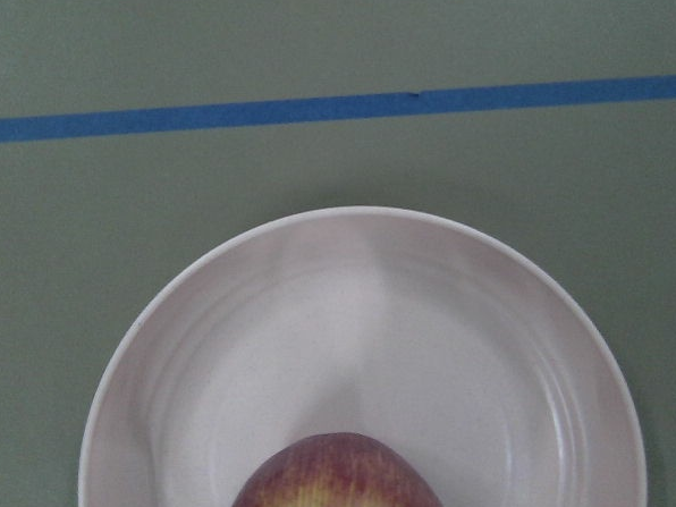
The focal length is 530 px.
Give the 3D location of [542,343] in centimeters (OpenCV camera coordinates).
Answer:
(7.7, 3.4, 19.7)

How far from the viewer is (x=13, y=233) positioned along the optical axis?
0.216m

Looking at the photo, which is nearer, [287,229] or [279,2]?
[287,229]

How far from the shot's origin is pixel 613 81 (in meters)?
0.216

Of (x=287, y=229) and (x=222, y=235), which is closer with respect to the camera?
(x=287, y=229)

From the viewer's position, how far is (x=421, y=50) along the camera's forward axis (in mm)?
217

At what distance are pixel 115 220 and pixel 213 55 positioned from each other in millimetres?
79

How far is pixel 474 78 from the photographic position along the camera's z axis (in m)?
0.216

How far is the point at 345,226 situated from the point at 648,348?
132 millimetres

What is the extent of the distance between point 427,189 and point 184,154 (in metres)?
0.100

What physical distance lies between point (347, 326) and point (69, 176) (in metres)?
0.129

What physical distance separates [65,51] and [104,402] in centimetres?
14.4

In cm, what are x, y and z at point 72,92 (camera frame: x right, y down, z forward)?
(-11.0, -6.6, 21.7)

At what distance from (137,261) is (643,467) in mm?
207

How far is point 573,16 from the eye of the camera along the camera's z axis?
0.713 feet

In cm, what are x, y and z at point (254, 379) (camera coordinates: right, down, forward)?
(-3.3, 5.0, 20.7)

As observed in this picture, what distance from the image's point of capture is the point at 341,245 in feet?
0.662

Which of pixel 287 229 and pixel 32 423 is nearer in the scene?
pixel 287 229

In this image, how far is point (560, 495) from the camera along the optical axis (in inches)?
7.75

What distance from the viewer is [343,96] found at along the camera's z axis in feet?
0.705

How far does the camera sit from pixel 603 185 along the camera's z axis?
0.214m
